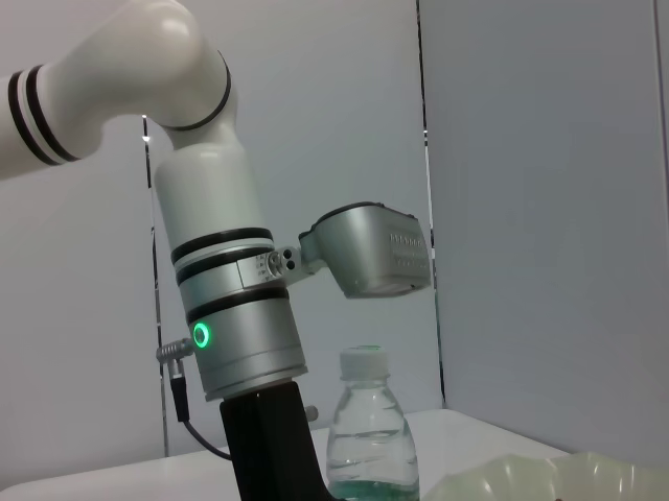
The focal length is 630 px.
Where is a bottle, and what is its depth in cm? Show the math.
Position in the image: (372, 438)
Edge pixels: (331, 423), (408, 423)
Size in the image = 408 - 331 = 77 px
True size ~ 5.1 cm
Distance = focal length * true size / size in the image = 630 * 5.1 / 77 = 41.7 cm
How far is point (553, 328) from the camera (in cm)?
74.6
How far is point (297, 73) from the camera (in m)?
0.910
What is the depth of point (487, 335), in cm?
86.1
